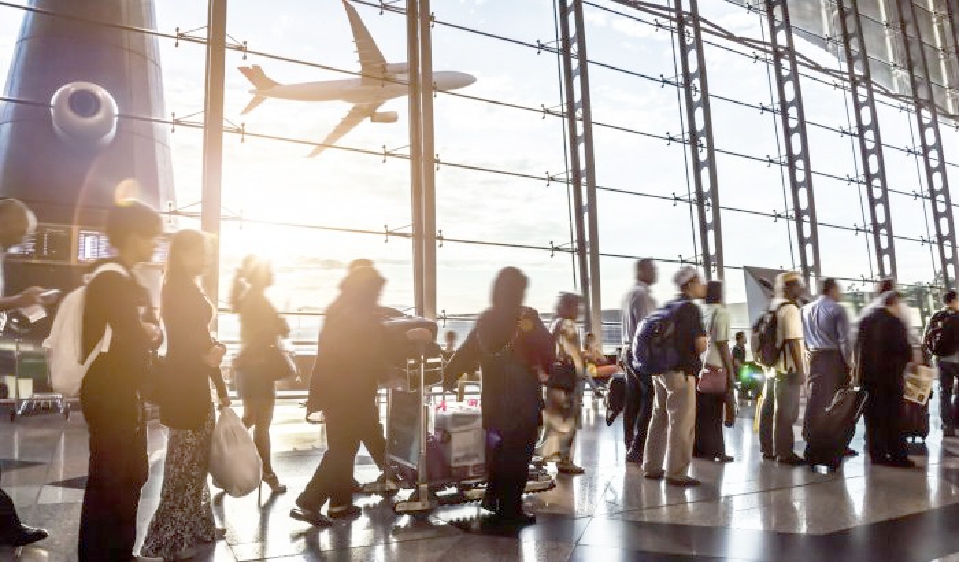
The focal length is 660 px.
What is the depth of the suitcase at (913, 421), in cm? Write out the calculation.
Opposite edges: (912, 401), (912, 439)
Real span ≈ 30.1 cm
Apparent span = 439 - 401 = 38 px
Distance from the camera = focal length × real span / apparent span = 660 × 30.1 / 38 = 522.8 cm
